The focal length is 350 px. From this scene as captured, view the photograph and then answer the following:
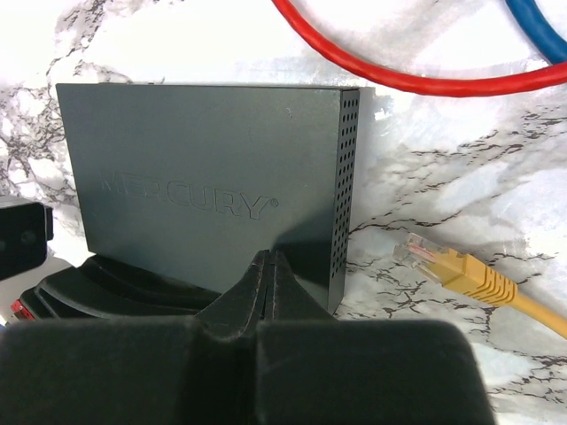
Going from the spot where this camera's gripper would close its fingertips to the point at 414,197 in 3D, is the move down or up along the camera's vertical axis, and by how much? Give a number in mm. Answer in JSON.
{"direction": "up", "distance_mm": 26}

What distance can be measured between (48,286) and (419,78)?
0.671 feet

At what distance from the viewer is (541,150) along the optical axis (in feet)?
0.387

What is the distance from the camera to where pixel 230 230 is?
159 mm

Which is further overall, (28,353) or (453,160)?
(453,160)

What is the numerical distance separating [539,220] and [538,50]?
0.189ft

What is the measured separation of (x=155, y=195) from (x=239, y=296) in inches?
3.92

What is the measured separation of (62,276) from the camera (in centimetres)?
19.4

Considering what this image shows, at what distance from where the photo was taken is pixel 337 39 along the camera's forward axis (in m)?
0.136

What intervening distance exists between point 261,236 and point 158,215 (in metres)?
0.061

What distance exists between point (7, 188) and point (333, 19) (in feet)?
0.984

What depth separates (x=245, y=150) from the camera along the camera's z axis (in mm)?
140

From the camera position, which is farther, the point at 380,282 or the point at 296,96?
the point at 380,282

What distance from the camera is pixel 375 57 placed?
132mm

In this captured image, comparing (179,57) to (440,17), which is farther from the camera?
(179,57)

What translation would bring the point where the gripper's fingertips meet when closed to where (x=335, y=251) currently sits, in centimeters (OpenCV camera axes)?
(2.6, -0.5, -0.6)

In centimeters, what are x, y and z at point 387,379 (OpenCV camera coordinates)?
(0.9, 1.5, 3.0)

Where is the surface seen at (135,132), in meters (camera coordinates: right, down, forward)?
(-0.072, -0.039, 0.165)

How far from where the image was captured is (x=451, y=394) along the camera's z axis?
0.097ft

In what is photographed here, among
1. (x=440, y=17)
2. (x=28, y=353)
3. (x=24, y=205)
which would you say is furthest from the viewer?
(x=24, y=205)

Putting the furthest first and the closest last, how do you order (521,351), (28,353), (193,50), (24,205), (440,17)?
(24,205), (193,50), (521,351), (440,17), (28,353)

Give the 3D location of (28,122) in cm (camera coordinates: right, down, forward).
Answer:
(-18.4, -6.6, 24.6)

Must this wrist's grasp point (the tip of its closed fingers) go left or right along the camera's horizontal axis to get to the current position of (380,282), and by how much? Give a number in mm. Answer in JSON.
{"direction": "right", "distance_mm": 50}

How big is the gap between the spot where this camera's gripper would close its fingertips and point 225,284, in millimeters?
38

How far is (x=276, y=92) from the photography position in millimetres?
126

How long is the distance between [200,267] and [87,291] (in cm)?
6.7

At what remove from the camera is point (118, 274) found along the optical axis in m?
0.201
